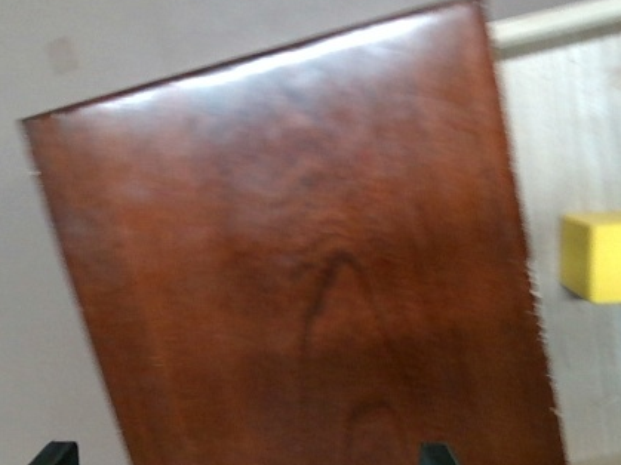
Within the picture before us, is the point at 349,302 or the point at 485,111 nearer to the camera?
the point at 485,111

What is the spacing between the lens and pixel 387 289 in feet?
1.044

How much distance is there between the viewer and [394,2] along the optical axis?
48.8 cm

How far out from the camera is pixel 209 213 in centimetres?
31.6

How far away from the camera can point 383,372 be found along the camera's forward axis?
32.7 centimetres

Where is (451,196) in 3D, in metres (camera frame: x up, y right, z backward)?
(0.019, 0.074, -0.307)

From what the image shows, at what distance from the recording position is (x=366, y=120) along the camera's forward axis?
11.93 inches

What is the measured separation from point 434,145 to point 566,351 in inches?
8.15

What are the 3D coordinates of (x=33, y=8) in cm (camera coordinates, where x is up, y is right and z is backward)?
(20.1, -24.8, -50.4)

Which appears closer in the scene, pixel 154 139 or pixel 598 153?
pixel 154 139

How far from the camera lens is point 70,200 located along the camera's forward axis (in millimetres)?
319

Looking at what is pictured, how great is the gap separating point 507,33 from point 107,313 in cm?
28.5

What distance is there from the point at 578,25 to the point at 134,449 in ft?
1.200

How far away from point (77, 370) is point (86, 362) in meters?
0.014

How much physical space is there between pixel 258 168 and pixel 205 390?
0.443ft

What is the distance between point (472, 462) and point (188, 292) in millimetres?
192

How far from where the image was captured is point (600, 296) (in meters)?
0.355

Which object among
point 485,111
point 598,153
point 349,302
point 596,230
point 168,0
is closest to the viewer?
point 485,111

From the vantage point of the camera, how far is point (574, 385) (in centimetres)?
41.7

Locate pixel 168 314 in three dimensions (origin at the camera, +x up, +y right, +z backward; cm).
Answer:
(-4.8, -8.2, -32.8)

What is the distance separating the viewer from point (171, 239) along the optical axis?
32.0 centimetres

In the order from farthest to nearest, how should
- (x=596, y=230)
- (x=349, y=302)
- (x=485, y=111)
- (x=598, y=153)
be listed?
(x=598, y=153)
(x=596, y=230)
(x=349, y=302)
(x=485, y=111)

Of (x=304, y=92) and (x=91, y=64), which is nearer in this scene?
(x=304, y=92)
